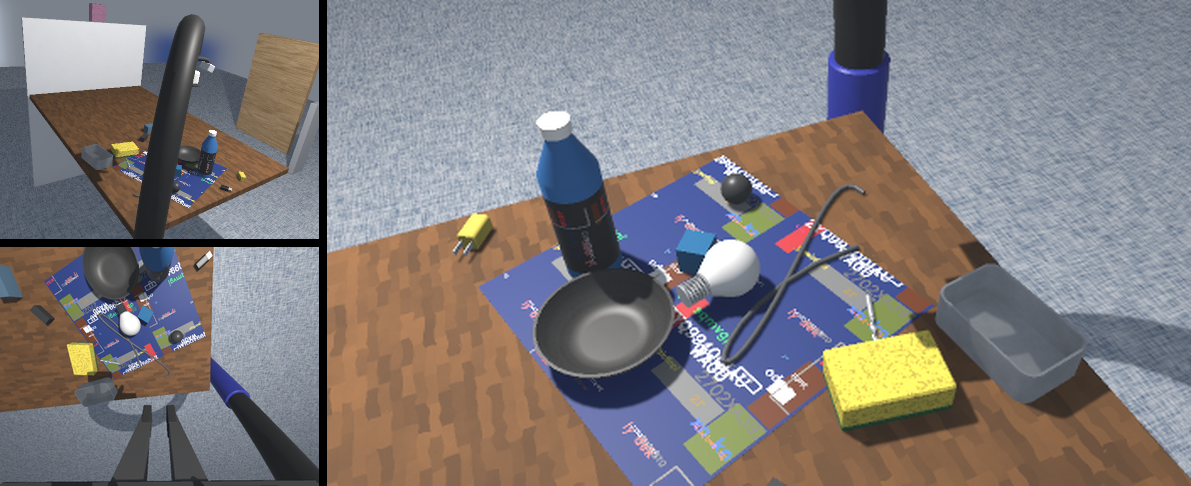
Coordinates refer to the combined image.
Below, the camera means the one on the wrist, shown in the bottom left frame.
What distance separates the bulb at (x=127, y=320) from the camera, in m? 0.35 metres
How far away from the viewer does the bowl at (x=111, y=270) sit, in m? 0.35 metres
Is the plug at (x=203, y=260) or is the bottle at (x=157, y=261) the farther one from the camera? the plug
